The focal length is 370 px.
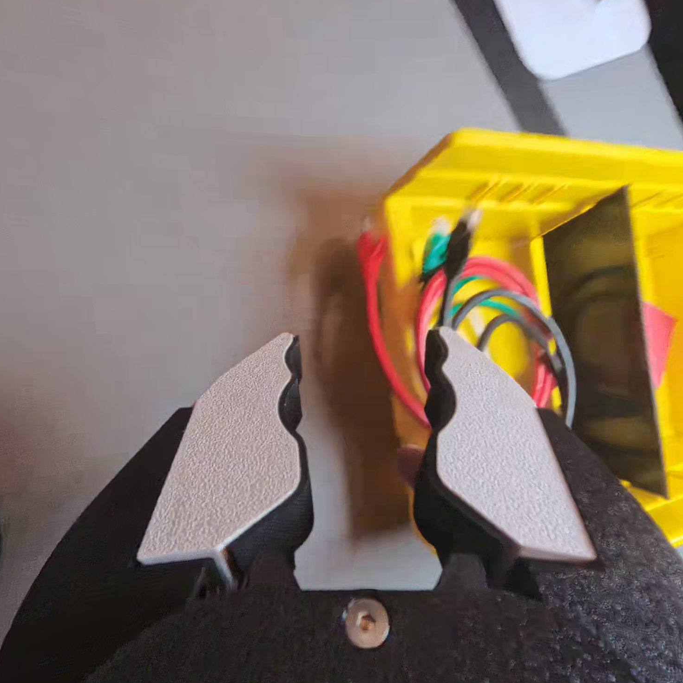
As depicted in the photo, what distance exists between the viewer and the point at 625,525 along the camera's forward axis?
0.198ft

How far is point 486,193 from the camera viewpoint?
21.5cm

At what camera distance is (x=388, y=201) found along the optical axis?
0.212 metres

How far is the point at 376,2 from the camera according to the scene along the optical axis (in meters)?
0.287

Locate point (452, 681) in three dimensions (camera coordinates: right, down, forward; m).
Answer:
(0.013, 0.040, 0.041)

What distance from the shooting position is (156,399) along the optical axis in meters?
0.220

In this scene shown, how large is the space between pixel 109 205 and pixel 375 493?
0.236 meters

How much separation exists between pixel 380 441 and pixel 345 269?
11.9 centimetres

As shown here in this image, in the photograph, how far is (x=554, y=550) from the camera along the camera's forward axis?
0.058 meters

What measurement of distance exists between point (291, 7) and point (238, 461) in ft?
1.031

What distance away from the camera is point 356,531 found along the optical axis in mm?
239

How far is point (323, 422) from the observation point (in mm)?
242

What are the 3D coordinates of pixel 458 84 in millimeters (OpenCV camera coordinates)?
(94, -200, 298)

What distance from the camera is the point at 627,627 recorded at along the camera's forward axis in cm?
4.8

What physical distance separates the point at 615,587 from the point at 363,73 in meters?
0.321

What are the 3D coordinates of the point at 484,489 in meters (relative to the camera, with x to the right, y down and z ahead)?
(0.028, 0.029, 0.069)

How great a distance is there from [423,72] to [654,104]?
252 mm
